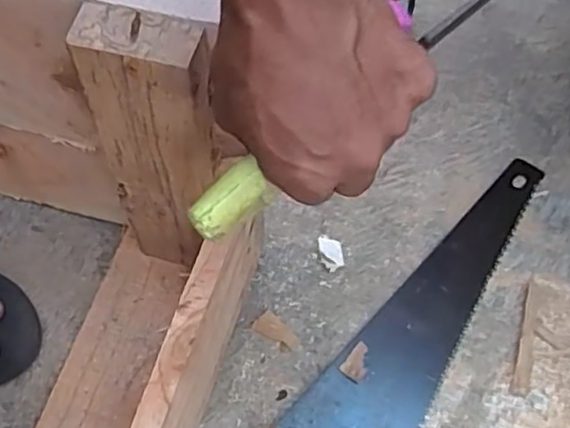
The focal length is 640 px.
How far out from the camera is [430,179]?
0.636 meters

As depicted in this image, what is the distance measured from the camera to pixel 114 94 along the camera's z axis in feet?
1.204

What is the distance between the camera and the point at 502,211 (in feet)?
2.027

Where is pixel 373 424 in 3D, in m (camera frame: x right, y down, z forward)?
(0.068, 0.166, 0.500)

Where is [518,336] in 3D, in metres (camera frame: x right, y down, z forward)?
(0.191, 0.102, 0.545)

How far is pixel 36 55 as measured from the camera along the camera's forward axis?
0.410 meters

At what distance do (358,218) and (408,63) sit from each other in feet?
1.045

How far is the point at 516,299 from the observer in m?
0.569

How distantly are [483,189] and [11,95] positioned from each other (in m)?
0.425

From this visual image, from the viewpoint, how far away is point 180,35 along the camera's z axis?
0.345 m

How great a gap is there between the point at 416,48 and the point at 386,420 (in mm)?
310

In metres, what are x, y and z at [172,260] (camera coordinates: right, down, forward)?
(-0.097, 0.040, 0.544)

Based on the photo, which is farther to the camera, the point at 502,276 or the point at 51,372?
the point at 502,276

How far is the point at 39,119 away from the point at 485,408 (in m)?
0.411

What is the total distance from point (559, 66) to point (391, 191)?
238 millimetres

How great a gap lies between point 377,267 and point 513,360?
0.439 ft

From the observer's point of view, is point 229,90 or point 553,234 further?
point 553,234

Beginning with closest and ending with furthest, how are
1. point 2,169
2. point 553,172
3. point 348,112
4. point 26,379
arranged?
point 348,112, point 26,379, point 2,169, point 553,172

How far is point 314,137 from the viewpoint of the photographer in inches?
11.24

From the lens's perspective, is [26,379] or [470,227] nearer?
[26,379]

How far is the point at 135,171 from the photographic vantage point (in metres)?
0.438

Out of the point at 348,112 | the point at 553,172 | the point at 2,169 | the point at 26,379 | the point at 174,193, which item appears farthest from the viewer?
the point at 553,172

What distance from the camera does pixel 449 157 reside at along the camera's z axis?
0.653m
